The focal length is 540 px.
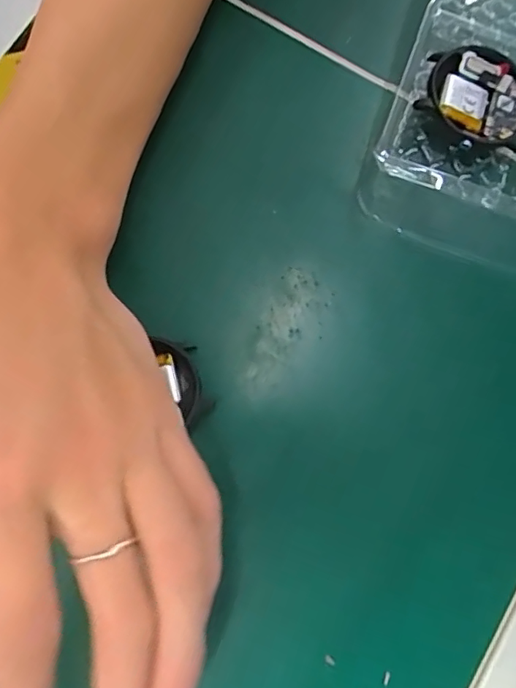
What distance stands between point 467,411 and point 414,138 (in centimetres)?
16.0

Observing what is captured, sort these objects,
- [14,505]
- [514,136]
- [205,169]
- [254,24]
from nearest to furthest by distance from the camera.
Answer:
1. [14,505]
2. [514,136]
3. [254,24]
4. [205,169]

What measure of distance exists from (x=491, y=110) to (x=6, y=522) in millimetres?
231

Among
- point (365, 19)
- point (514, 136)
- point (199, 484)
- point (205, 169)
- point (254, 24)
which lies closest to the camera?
point (199, 484)

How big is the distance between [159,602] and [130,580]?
10mm

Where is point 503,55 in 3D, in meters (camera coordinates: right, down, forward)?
(0.106, -0.124, 0.231)

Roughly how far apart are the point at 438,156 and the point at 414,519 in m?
0.24

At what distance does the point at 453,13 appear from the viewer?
0.783ft

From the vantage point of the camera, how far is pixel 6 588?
15.2cm

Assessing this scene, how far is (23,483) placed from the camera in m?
0.15

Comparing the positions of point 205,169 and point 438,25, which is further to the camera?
point 205,169

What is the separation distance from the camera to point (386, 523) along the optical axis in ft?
1.23

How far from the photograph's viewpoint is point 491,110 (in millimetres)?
221

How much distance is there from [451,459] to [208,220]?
0.23m

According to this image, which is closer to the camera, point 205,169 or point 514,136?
point 514,136

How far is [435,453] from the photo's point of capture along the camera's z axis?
13.39 inches

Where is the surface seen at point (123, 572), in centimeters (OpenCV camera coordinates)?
(-3.8, 6.4, 15.5)

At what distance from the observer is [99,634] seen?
15.8cm

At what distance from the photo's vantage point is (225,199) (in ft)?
1.26

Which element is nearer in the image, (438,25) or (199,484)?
(199,484)

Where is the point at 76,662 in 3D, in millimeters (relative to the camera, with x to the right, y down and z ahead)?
(-53, 93, 162)

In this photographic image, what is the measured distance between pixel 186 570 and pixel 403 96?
0.700 ft

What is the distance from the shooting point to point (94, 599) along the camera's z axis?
0.16 meters
